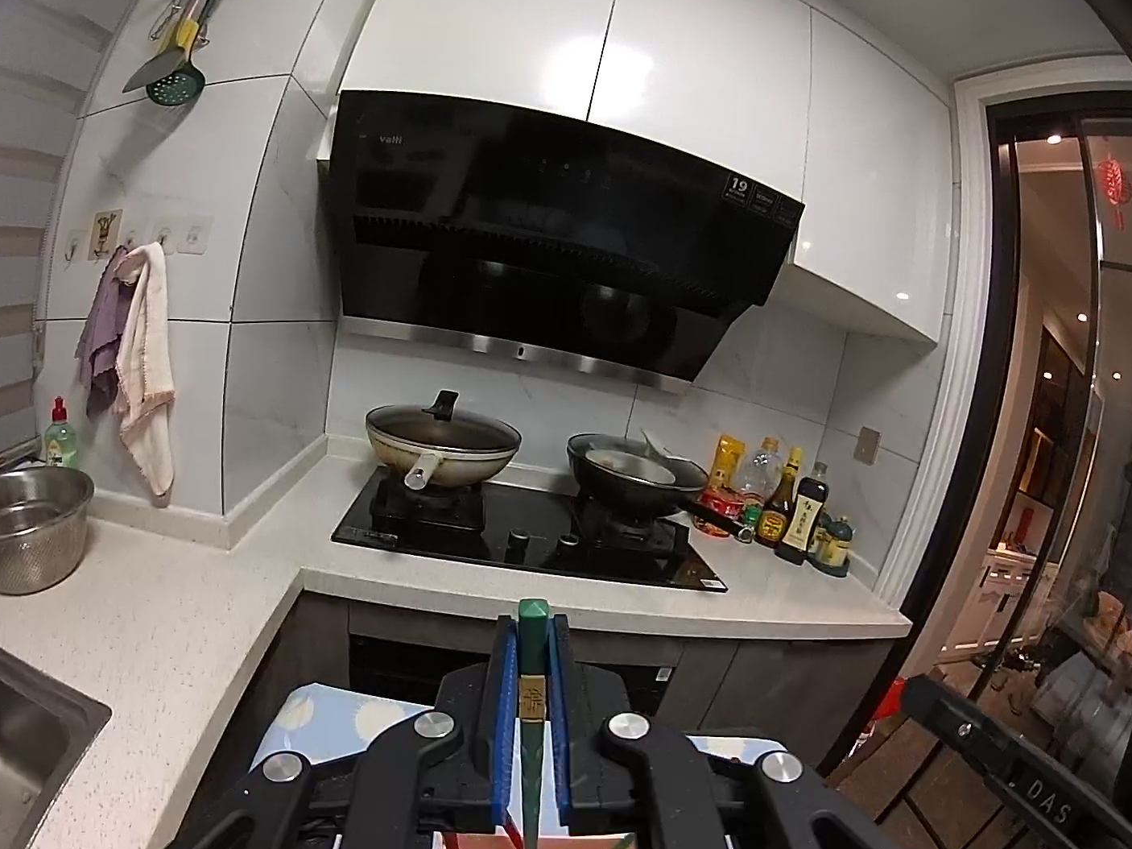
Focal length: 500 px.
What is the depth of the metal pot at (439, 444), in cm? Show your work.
Actual span ≈ 17.4 cm
Edge pixels: (435, 402), (457, 487)
Span in pixels = √((457 − 435)² + (487 − 402)²) = 88 px
Depth = focal length × actual span ÷ span in pixels = 500 × 17.4 ÷ 88 = 98.9 cm
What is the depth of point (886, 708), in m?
1.173
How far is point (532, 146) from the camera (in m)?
0.699
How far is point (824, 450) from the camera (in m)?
1.361
